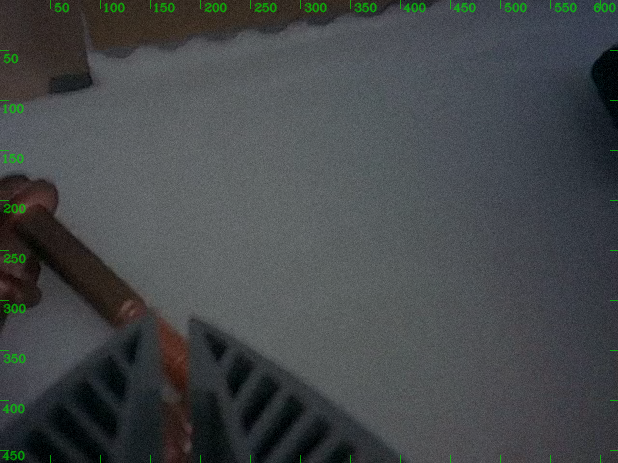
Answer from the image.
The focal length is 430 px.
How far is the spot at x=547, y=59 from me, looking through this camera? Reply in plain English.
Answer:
It's about 19.0 centimetres away.
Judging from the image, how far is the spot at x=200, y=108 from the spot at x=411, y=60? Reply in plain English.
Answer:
Somewhere around 9.4 centimetres.
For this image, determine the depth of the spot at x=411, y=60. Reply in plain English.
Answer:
18.8 centimetres or so.
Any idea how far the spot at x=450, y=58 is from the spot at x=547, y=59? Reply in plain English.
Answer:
roughly 4.3 centimetres
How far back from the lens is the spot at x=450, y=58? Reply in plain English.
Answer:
About 18.8 centimetres from the camera.
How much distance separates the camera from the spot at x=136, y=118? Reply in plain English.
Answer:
About 18.8 centimetres.
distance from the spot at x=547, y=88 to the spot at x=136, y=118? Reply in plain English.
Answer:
The distance is about 18.2 centimetres.
